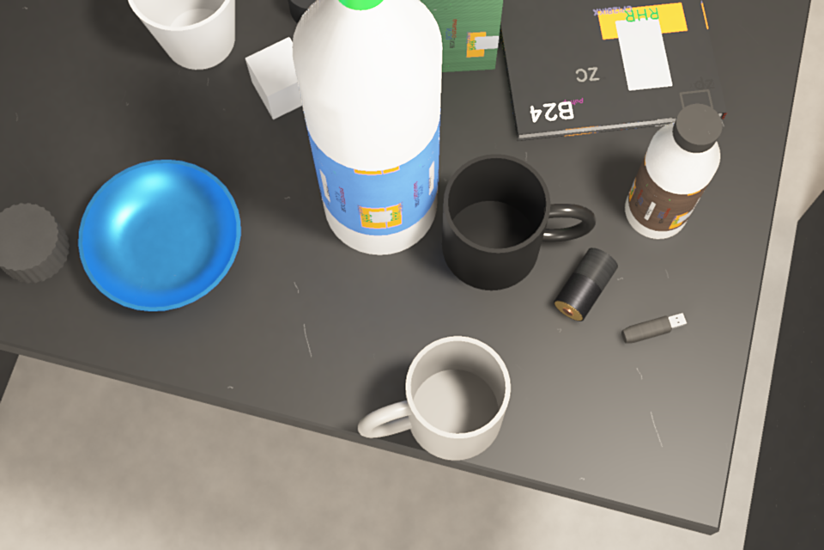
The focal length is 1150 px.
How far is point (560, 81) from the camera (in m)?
0.913
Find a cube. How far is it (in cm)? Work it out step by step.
Pixel: (275, 77)
Opposite edges: (265, 49), (294, 109)
Span in pixels = √((294 − 265)² + (109 − 49)²) = 67 px
Real span ≈ 5.1 cm
Distance = focal length × real span ÷ span in pixels = 1150 × 5.1 ÷ 67 = 87.5 cm
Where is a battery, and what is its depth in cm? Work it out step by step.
Pixel: (585, 284)
Opposite edges: (565, 315), (606, 252)
Span in pixels = √((606 − 565)² + (315 − 252)²) = 75 px
Real span ≈ 5.6 cm
Distance = focal length × real span ÷ span in pixels = 1150 × 5.6 ÷ 75 = 85.9 cm
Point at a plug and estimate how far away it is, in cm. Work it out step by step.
Pixel: (651, 328)
Opposite edges: (622, 337), (684, 319)
Span in pixels = √((684 − 622)² + (337 − 319)²) = 65 px
Real span ≈ 4.9 cm
Distance = focal length × real span ÷ span in pixels = 1150 × 4.9 ÷ 65 = 86.7 cm
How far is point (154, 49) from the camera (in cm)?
93.9
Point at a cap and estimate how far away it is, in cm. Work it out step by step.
Pixel: (31, 243)
Opposite edges: (34, 204), (34, 282)
Span in pixels = 282 − 204 = 78 px
Real span ≈ 5.8 cm
Distance = focal length × real span ÷ span in pixels = 1150 × 5.8 ÷ 78 = 85.5 cm
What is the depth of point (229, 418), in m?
1.574
